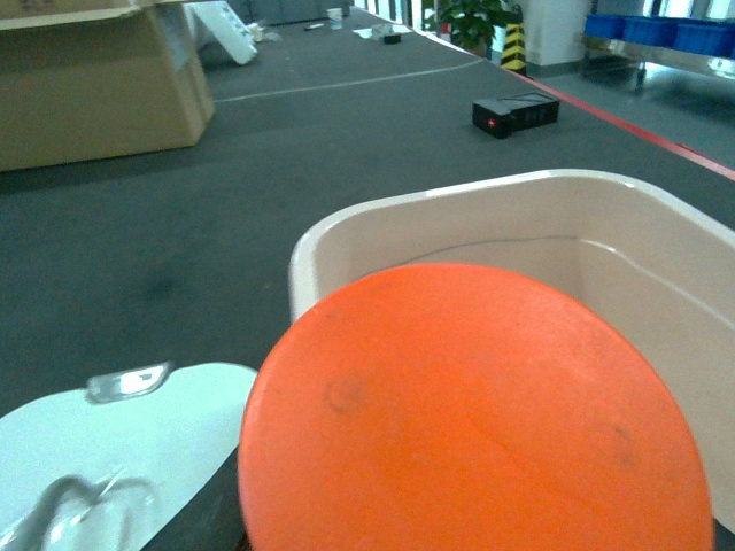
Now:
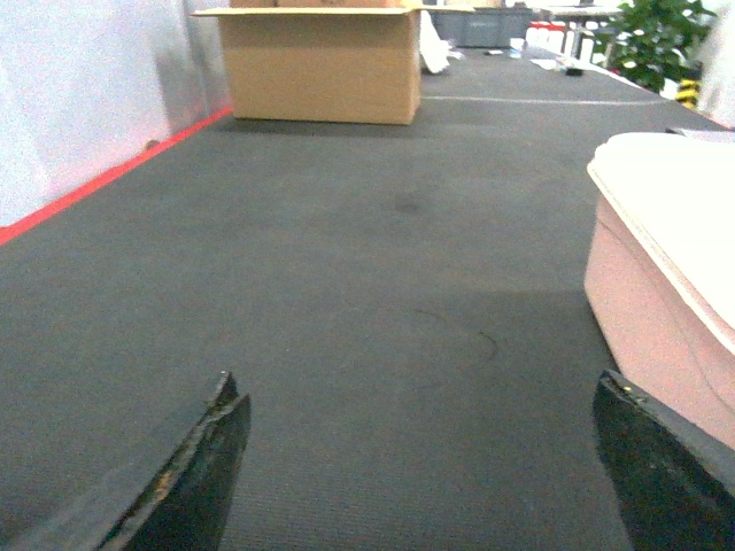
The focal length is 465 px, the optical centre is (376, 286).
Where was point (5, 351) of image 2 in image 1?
out of view
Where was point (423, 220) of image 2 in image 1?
[175, 308]
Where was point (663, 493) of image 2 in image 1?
on the gripper
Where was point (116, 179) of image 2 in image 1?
out of view
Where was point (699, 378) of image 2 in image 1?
out of view
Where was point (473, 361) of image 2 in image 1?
out of view
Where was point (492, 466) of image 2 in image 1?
out of view
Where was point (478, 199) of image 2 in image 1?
[256, 250]
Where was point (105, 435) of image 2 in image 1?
out of view
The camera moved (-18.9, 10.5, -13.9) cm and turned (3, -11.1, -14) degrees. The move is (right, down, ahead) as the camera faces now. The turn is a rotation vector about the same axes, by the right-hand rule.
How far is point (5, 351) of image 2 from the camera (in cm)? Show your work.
Same point in image 1: out of view, so can't triangulate
Estimated depth ≈ 43.1 cm
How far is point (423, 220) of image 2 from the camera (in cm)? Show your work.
Same point in image 1: (175, 308)
Lens distortion: small
Corrected for the turn = (175, 308) rotated by (-3, 11.1, 14) degrees = (272, 294)
Shift in x = 272 − 423 = -151 px
Pixels from centre = 272 − 376 = -104 px
Depth = (focal length × move right − pixels from centre × move ahead) ÷ shift = (465 × (-18.9) − (-104) × (-13.9)) ÷ (-151) = (-8788.5 − 1445.6) ÷ (-151) = -10234.1 ÷ (-151) = 67.8 cm
